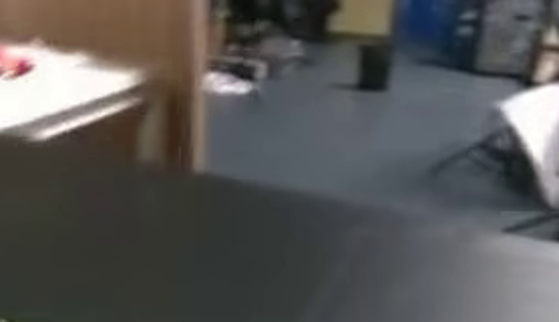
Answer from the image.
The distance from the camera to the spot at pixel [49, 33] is 1.6 meters.
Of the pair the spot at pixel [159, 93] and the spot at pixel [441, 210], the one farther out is the spot at pixel [441, 210].
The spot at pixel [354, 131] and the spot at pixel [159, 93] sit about 2.8 meters from each other.
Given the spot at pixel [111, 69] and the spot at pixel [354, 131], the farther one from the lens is the spot at pixel [354, 131].
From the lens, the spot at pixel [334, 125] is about 4.1 meters away.
